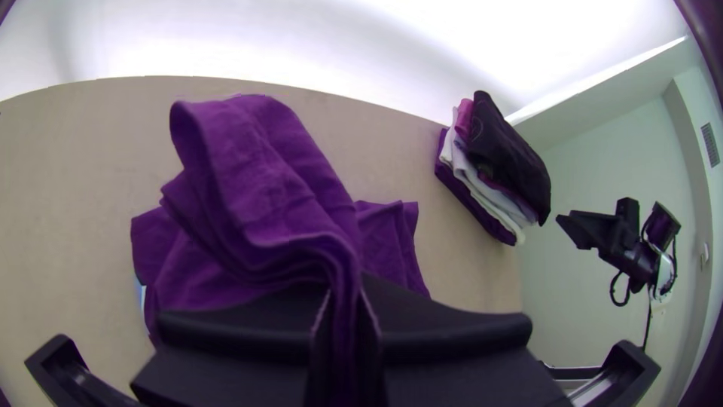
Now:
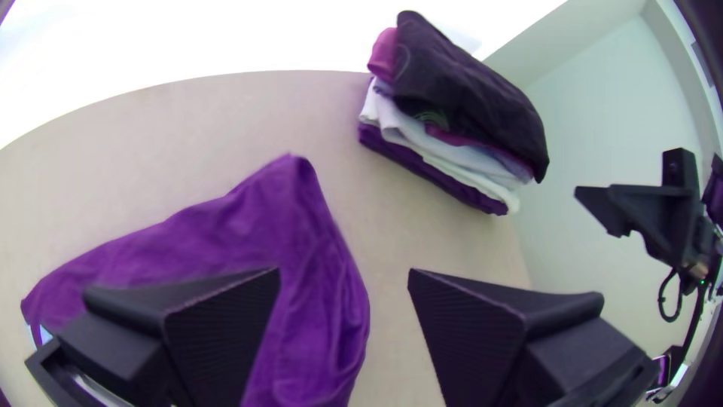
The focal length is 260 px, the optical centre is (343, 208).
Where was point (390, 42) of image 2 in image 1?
[469, 113]
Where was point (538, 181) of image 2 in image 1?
[540, 224]
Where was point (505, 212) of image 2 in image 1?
[514, 242]
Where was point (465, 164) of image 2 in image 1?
[496, 202]
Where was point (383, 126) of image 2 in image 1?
[455, 167]
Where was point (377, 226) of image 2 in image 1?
[439, 229]
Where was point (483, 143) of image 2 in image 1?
[510, 190]
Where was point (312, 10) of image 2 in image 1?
[416, 69]
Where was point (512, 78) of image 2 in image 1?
[535, 140]
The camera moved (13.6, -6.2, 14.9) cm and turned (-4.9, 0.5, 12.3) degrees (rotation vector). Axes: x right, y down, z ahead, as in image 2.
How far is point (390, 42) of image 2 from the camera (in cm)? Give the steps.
Match in image 1: (469, 113)
Lens distortion: too large to triangulate
Depth by eye ≈ 28.2 cm
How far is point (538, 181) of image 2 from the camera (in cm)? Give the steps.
Match in image 1: (540, 224)
Lens distortion: too large to triangulate
Depth by eye ≈ 36.9 cm
